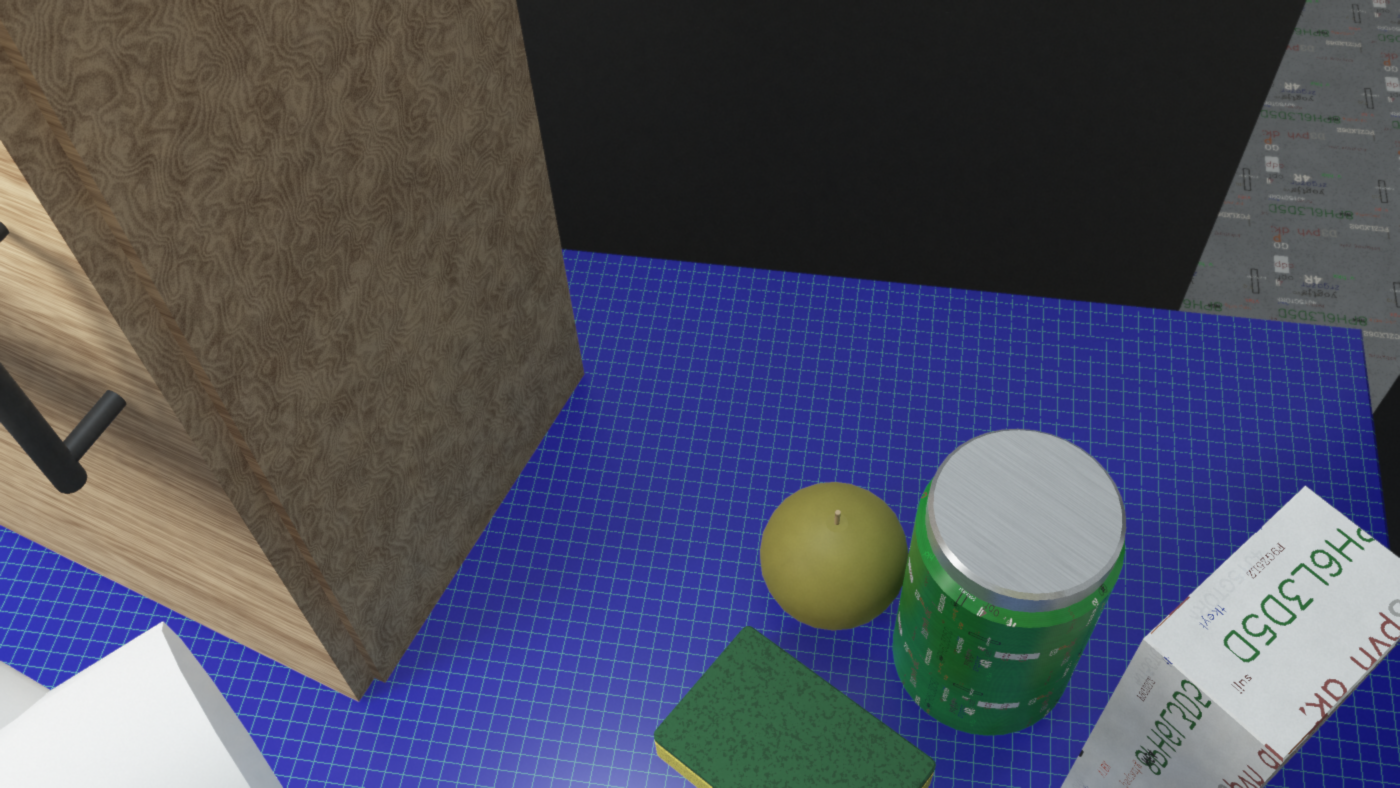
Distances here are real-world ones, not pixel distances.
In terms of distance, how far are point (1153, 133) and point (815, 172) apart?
0.935 ft

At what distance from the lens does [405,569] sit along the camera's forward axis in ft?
2.179

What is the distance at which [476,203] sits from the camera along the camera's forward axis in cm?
59.8

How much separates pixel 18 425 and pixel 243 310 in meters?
0.079

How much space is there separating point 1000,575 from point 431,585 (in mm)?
295

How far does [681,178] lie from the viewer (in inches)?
49.95

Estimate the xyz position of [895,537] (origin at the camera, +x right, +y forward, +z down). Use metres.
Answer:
(0.093, 0.663, 0.068)

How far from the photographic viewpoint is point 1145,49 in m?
1.066

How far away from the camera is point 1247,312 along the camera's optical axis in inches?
76.54

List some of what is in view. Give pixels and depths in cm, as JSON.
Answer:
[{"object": "sponge", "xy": [781, 729], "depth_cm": 64.2}]

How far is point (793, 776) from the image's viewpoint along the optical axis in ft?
2.067

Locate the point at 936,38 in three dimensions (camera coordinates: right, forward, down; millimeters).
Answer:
(184, 1089, -277)

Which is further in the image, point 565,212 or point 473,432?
point 565,212

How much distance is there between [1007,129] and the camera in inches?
45.52

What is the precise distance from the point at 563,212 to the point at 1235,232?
1.141m

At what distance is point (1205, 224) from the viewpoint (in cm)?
121.2

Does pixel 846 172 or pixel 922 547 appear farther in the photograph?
pixel 846 172

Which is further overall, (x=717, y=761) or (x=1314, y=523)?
(x=717, y=761)
